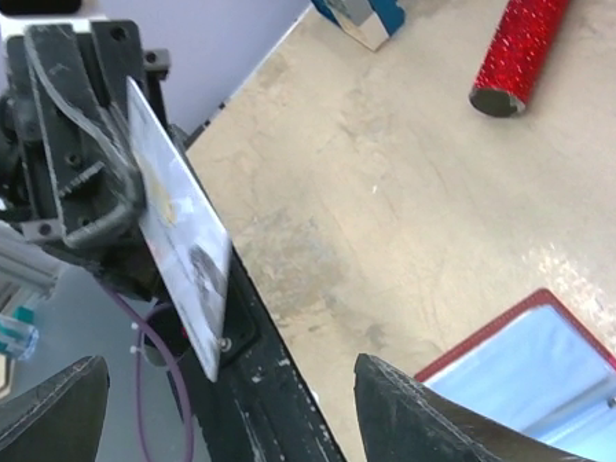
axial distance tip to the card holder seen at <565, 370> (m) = 0.08
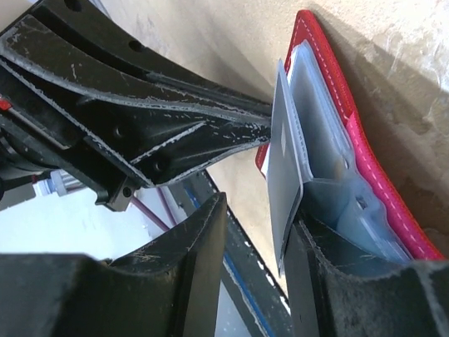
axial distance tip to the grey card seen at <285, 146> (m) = 0.01
